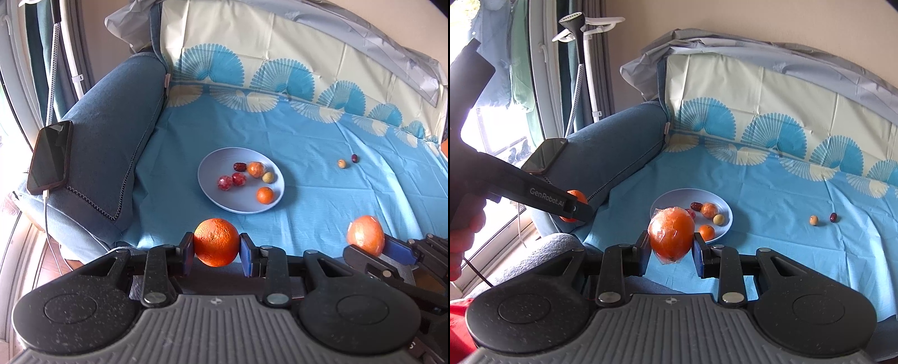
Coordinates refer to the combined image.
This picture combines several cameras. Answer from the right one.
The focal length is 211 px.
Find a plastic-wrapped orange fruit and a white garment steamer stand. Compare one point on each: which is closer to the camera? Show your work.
Plastic-wrapped orange fruit: pixel (672, 236), depth ≈ 12.7 cm
White garment steamer stand: pixel (585, 55), depth ≈ 76.5 cm
Compare the depths: 12.7 < 76.5
Closer: plastic-wrapped orange fruit
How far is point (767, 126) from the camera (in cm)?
73.1
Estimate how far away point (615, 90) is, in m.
1.149
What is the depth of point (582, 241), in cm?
44.0
